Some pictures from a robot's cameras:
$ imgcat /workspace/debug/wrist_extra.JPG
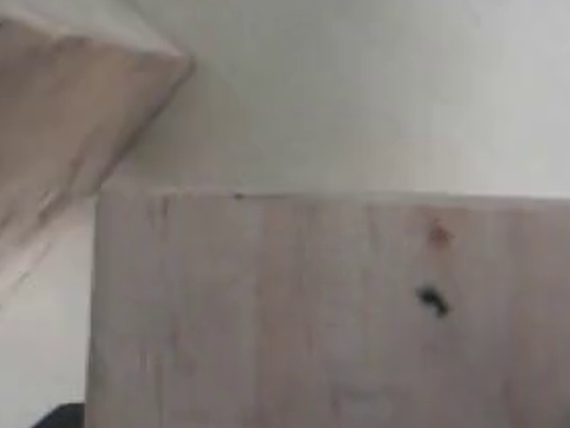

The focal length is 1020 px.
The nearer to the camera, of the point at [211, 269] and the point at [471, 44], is the point at [211, 269].
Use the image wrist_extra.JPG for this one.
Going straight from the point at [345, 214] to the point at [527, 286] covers 1.9 centimetres.
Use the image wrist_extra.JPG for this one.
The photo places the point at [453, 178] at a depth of 18.9 centimetres.
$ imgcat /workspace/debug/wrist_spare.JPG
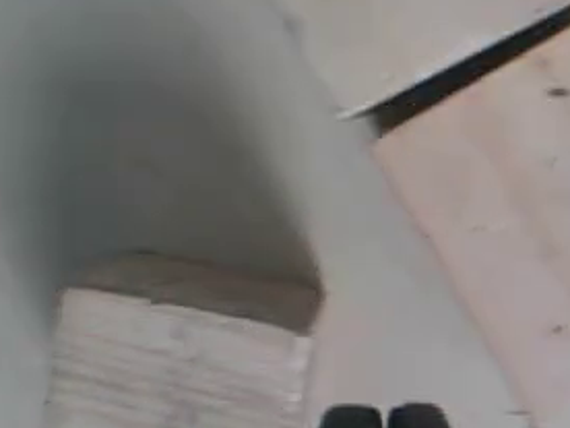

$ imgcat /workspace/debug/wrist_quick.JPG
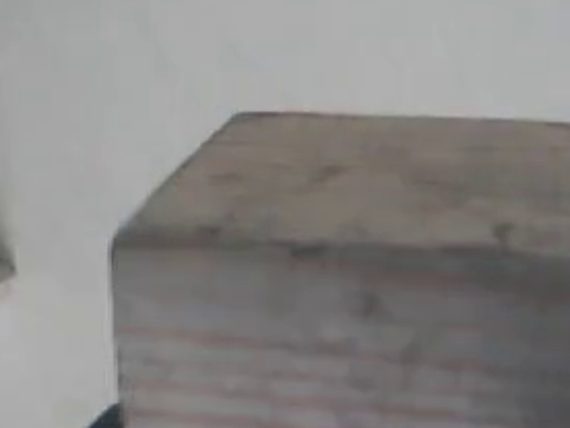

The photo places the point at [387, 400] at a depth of 9.3 centimetres.
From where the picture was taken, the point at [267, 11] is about 24.9 centimetres away.
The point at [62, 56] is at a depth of 25.5 centimetres.
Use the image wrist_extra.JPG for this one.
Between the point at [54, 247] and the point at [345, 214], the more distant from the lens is the point at [54, 247].
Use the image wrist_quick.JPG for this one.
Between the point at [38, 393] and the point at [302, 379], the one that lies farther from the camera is the point at [38, 393].
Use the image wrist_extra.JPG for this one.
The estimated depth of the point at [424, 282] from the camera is 9.7 centimetres.
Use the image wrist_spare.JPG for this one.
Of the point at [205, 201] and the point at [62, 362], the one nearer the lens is the point at [62, 362].
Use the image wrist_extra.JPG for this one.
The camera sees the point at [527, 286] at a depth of 9.5 centimetres.
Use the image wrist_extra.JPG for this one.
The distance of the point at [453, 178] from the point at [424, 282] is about 9.5 centimetres.
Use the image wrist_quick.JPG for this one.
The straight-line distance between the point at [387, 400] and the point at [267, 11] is 17.0 centimetres.
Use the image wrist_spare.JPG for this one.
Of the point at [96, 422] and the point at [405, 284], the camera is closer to the point at [96, 422].
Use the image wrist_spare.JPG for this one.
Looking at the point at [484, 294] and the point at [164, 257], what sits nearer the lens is the point at [484, 294].
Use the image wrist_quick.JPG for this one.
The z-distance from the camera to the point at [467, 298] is 8.8 centimetres.
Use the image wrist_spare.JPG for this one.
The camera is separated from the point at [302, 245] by 25.1 centimetres.
